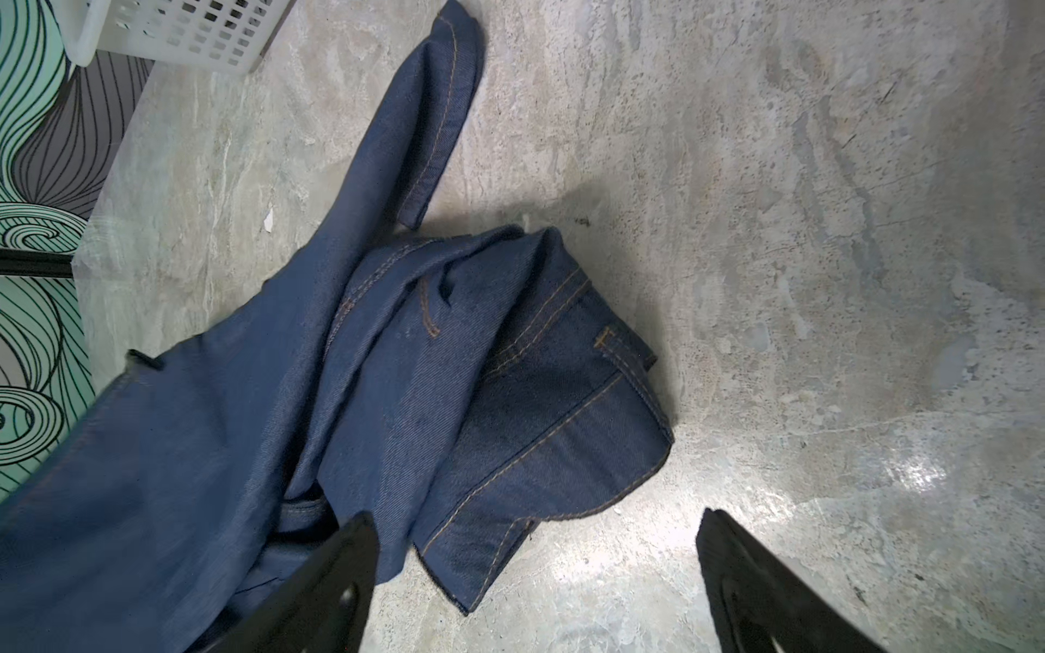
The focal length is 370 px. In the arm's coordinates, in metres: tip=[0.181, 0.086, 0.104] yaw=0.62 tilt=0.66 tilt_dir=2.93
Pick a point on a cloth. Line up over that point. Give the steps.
Cloth: pixel (396, 368)
Going straight down, the gripper lands at: (604, 454)
Error right in the image ≈ -0.103 m
Error up in the image ≈ 0.029 m
Image right, in the arm's axes = (cos(yaw), sin(yaw)) = (cos(0.62), sin(0.62)) = (0.814, 0.581)
Image up, in the arm's axes = (-sin(yaw), cos(yaw)) = (-0.581, 0.814)
Move = error right * image right + error up * image up = -0.103 * (0.814, 0.581) + 0.029 * (-0.581, 0.814) = (-0.101, -0.036) m
Target = tip + move = (0.181, 0.086) + (-0.101, -0.036) = (0.080, 0.050) m
Distance to move = sqrt((-0.101)^2 + (-0.036)^2) = 0.107 m
Already lined up (within 0.02 m)? 0.107 >= 0.02, so no
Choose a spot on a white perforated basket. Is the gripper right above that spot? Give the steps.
White perforated basket: pixel (169, 34)
Going straight down, the gripper lands at: (604, 454)
Error right in the image ≈ -0.329 m
Error up in the image ≈ 0.256 m
Image right, in the arm's axes = (cos(yaw), sin(yaw)) = (cos(0.62), sin(0.62)) = (0.814, 0.581)
Image up, in the arm's axes = (-sin(yaw), cos(yaw)) = (-0.581, 0.814)
Move = error right * image right + error up * image up = -0.329 * (0.814, 0.581) + 0.256 * (-0.581, 0.814) = (-0.417, 0.017) m
Target = tip + move = (0.181, 0.086) + (-0.417, 0.017) = (-0.236, 0.103) m
Distance to move = sqrt((-0.417)^2 + 0.017^2) = 0.417 m
Lined up (within 0.02 m)? 0.417 >= 0.02, so no
